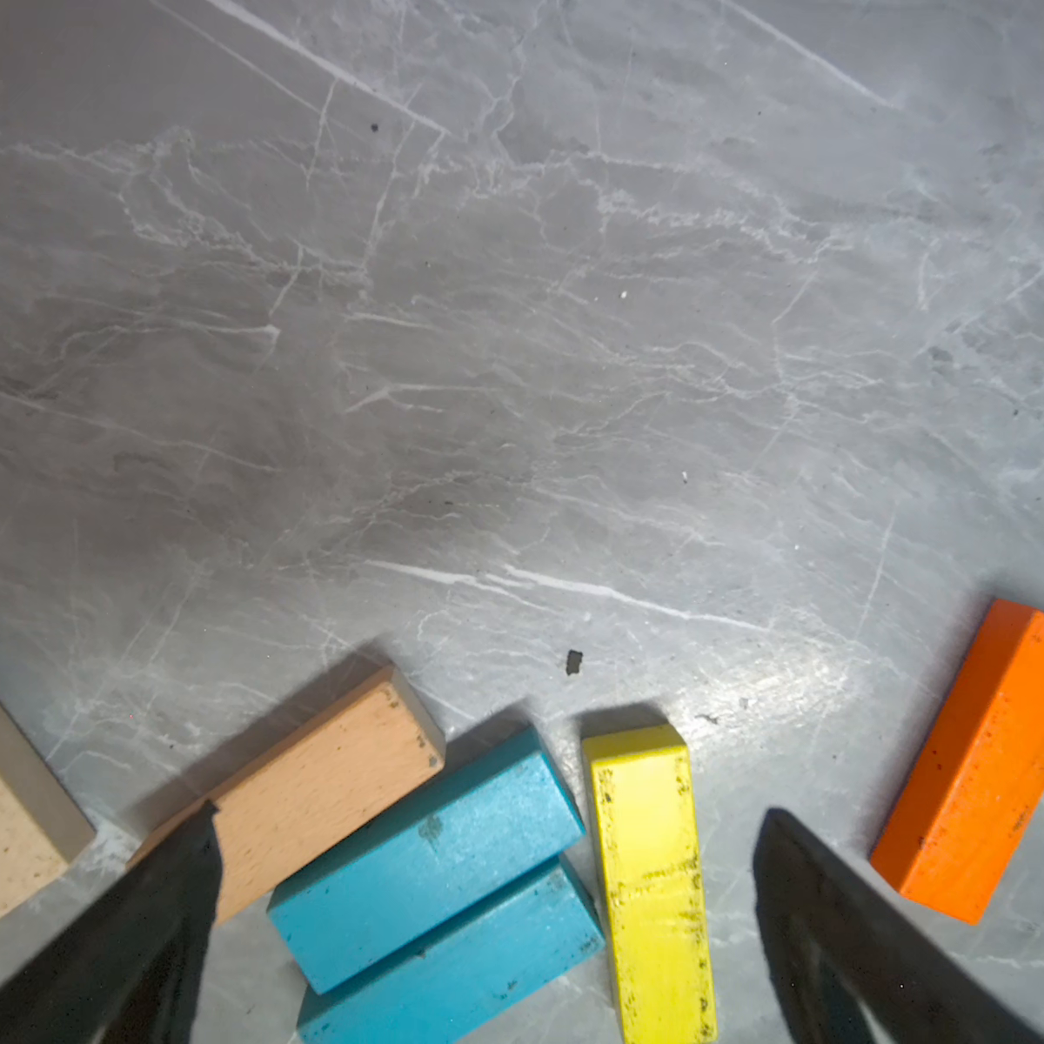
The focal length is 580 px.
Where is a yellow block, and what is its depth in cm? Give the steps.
Pixel: (641, 763)
Edge pixels: (607, 895), (701, 882)
Size in pixels = sqrt((701 - 607)^2 + (895 - 882)^2) = 95 px
Actual size: about 2.8 cm
Distance from the camera = focal length * actual size / size in pixels = 580 * 2.8 / 95 = 17.1 cm
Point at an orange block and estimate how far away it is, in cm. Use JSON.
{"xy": [1029, 676], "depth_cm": 17.2}
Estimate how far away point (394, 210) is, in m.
0.162
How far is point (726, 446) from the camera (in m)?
0.173
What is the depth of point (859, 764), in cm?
18.7
